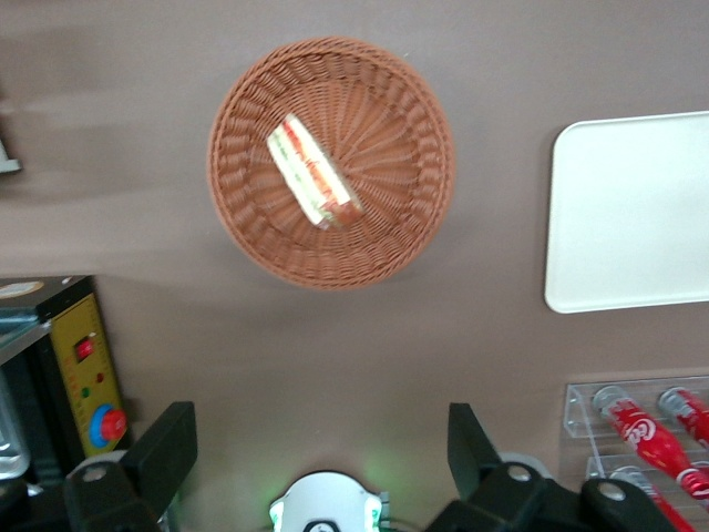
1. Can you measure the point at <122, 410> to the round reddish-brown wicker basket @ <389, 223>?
About 49.5 cm
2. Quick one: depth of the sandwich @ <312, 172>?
About 46.7 cm
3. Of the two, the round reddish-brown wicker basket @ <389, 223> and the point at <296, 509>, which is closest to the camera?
The round reddish-brown wicker basket @ <389, 223>
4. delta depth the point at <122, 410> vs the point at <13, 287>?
About 9.4 cm
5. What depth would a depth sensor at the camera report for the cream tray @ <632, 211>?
About 58.5 cm
